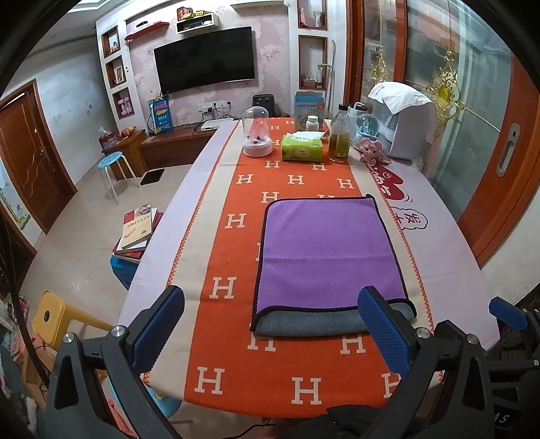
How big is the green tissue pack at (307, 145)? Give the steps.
True size ≈ 13.9 cm
Opposite edges: (280, 144), (323, 147)
Apparent size = √((323 − 280)² + (147 − 144)²) = 43 px
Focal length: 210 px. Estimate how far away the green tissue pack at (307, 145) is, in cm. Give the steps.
Distance from the camera = focal length × true size ÷ apparent size = 210 × 13.9 ÷ 43 = 67.9 cm
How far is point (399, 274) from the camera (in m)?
0.365
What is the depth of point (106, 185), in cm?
195.4
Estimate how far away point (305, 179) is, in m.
0.604
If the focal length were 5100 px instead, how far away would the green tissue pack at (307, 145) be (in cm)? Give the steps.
Distance from the camera = focal length × true size ÷ apparent size = 5100 × 13.9 ÷ 43 = 1648.6 cm
